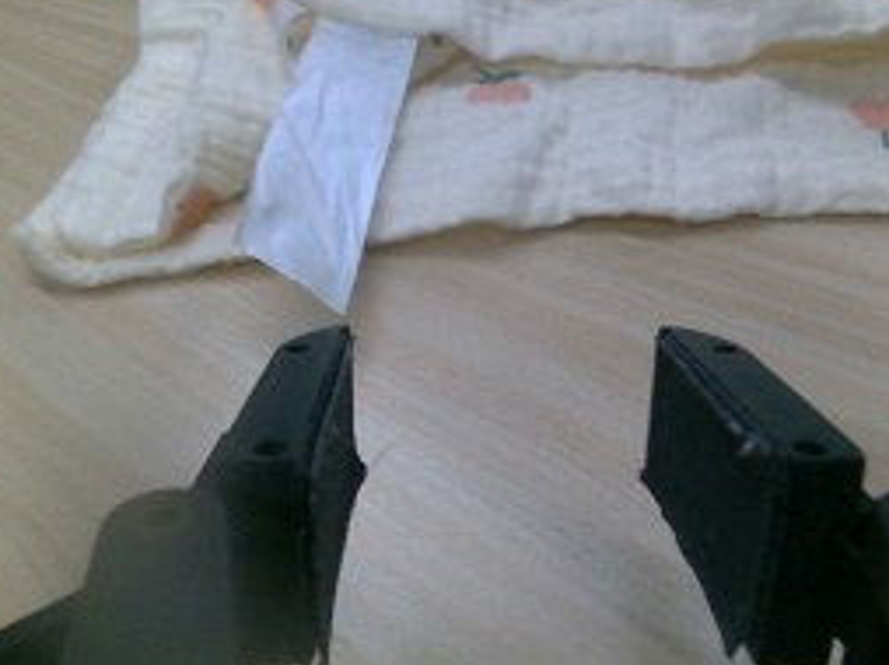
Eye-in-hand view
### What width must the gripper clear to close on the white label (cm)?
2.8 cm

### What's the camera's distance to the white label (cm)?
18.4 cm

